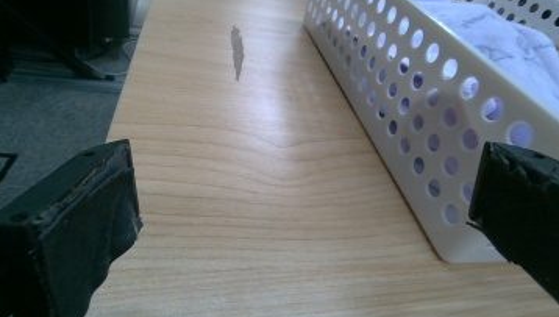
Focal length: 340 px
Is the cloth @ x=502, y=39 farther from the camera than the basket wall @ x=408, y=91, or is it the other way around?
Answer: The cloth.
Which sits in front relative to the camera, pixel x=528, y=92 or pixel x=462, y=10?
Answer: Pixel x=528, y=92.
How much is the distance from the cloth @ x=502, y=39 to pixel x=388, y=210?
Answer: About 13.5 centimetres.
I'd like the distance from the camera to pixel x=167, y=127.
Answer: About 18.2 centimetres.
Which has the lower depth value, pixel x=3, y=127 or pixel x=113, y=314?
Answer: Pixel x=113, y=314.
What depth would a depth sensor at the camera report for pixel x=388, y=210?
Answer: About 17.8 centimetres.
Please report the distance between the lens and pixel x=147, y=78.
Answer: About 20.9 centimetres.
